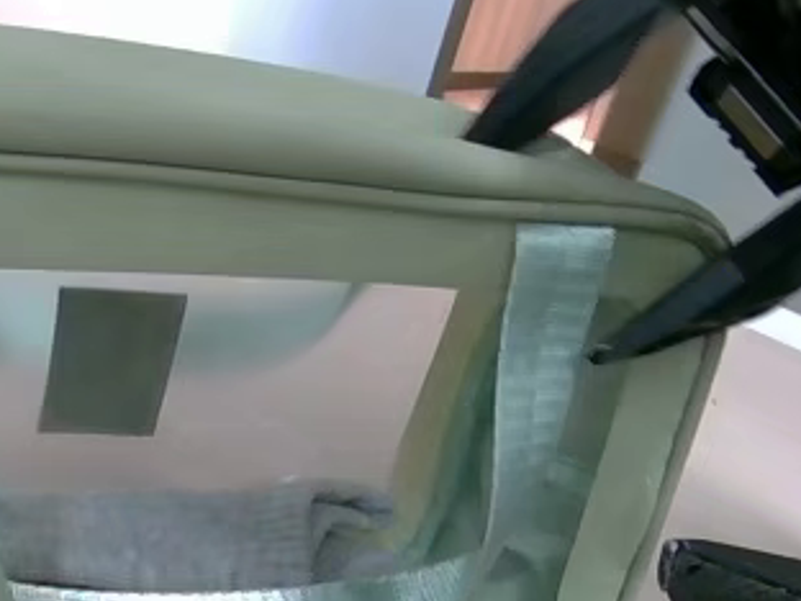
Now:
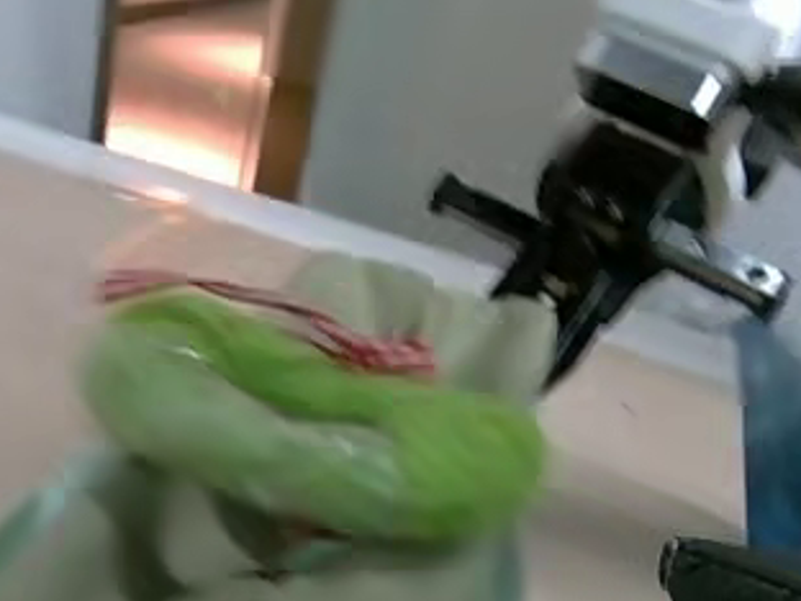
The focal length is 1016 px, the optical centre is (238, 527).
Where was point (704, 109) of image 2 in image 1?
out of view
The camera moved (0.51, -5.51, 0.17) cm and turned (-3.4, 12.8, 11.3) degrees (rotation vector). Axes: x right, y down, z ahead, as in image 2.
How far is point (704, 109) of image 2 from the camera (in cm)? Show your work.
Same point in image 1: out of view, so can't triangulate
Estimated depth ≈ 27.8 cm
